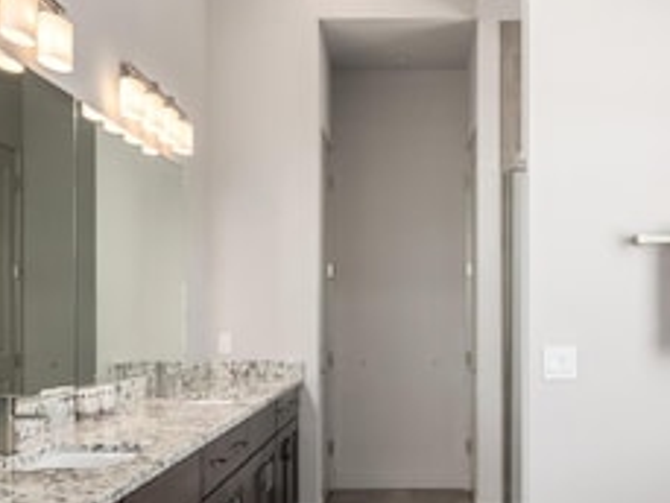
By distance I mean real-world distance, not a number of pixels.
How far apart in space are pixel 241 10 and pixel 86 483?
396 centimetres

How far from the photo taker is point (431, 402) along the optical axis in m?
6.17

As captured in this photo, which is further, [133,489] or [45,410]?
[45,410]

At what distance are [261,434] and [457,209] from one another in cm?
294

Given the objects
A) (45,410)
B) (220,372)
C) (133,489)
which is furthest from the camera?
(220,372)

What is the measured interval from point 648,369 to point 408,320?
340 cm

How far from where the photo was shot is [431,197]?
6.30 metres

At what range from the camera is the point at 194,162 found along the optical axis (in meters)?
4.94

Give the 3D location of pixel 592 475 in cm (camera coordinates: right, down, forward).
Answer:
(89, 77, 288)

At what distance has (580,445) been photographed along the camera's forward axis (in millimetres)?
2892

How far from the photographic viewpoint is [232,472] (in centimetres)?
320

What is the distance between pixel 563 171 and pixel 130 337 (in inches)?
77.1

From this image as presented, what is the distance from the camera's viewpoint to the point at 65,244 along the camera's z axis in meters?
3.21

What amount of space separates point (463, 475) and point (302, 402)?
5.48 ft

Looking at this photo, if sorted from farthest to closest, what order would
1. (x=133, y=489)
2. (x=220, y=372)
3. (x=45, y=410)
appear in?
(x=220, y=372) → (x=45, y=410) → (x=133, y=489)

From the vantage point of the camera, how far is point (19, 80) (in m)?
2.84

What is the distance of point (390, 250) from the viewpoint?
6309 millimetres

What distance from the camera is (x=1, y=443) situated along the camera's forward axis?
8.08ft

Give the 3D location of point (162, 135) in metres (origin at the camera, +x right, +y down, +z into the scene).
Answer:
(-0.78, -0.52, 4.20)

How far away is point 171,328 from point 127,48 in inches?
52.4

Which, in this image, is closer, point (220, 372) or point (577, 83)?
point (577, 83)

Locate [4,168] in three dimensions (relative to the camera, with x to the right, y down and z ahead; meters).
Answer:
(-0.96, -0.24, 2.71)
